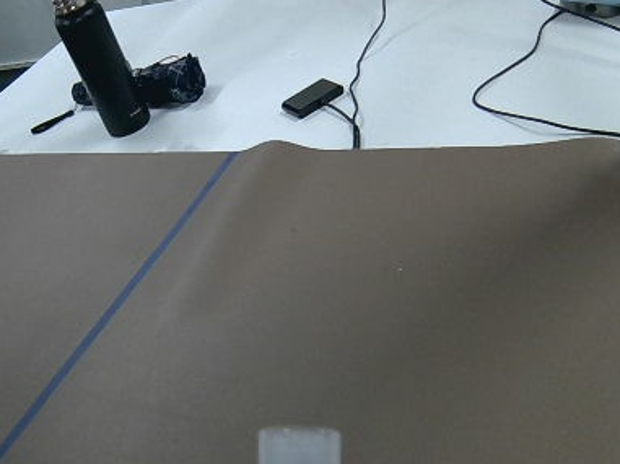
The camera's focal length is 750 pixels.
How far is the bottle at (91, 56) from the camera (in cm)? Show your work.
Real size ~ 6.4 cm
Endpoints: (76, 64), (116, 44)
Size in pixels = sqrt((116 - 76)**2 + (64 - 44)**2) = 45 px
Distance = focal length * real size / size in pixels = 750 * 6.4 / 45 = 106.7 cm
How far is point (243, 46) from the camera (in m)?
1.223
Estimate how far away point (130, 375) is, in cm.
56.2
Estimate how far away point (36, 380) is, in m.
0.595
